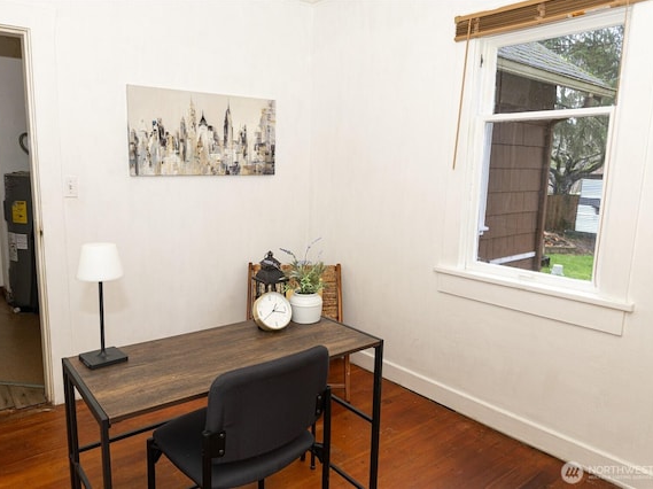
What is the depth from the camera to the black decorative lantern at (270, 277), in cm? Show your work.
Edges: (270, 250), (270, 291)
Actual size across the view ≈ 19.4 cm
Apparent size = 291 - 250 = 41 px
Focal length ≈ 490 px
Distance from the camera = focal length · actual size / apparent size = 490 · 19.4 / 41 = 231.9 cm
